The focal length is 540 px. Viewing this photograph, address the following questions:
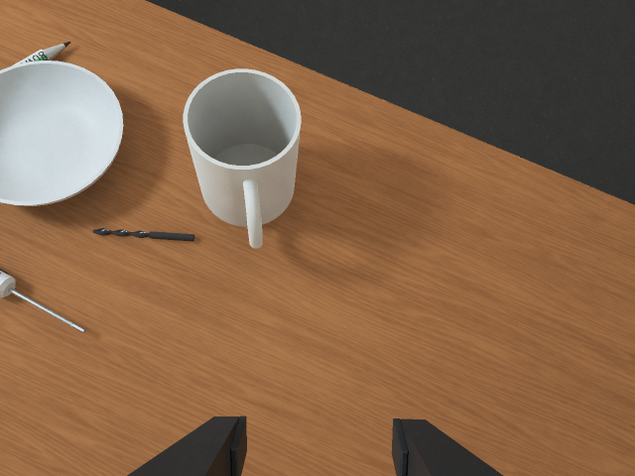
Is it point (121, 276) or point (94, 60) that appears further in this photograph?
point (94, 60)

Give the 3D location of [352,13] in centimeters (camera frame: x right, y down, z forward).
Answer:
(9.6, -61.2, 146.1)

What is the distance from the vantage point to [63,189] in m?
0.443

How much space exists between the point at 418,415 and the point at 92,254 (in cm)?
28.9

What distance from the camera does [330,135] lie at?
19.42 inches

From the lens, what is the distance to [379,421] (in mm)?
410

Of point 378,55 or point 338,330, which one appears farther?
point 378,55

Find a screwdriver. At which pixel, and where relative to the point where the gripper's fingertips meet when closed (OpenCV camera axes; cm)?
(10, 289), offset (-23.5, -1.6, 25.9)

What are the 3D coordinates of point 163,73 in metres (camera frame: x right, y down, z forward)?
(-0.144, -0.153, 0.501)

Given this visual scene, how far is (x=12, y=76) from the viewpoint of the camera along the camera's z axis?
0.455m

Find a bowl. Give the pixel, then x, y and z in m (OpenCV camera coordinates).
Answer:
(55,131), at (-0.228, -0.093, 0.467)

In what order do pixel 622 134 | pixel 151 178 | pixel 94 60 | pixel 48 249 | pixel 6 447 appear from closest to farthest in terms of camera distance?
pixel 6 447, pixel 48 249, pixel 151 178, pixel 94 60, pixel 622 134

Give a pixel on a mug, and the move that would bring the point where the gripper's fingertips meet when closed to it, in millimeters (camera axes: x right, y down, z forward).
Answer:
(244, 136), offset (-64, -144, 315)

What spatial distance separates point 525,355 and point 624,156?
1165 millimetres

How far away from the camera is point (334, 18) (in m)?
1.450

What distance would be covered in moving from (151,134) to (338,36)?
1071 mm

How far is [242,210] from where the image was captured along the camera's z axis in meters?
0.423

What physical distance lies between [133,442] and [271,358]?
0.116 meters

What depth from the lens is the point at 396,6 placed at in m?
1.483

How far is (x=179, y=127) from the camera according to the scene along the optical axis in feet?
1.584
